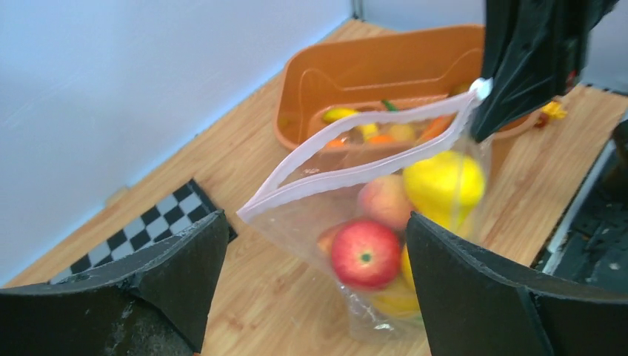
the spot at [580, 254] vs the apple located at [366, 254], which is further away The spot at [580, 254]
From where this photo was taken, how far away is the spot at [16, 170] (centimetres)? 56.5 centimetres
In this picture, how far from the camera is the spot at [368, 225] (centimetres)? 31.8 centimetres
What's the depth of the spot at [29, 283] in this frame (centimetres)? 61.4 centimetres
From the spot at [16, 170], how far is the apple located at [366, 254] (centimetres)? 64.7 centimetres
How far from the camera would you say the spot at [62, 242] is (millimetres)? 659 millimetres
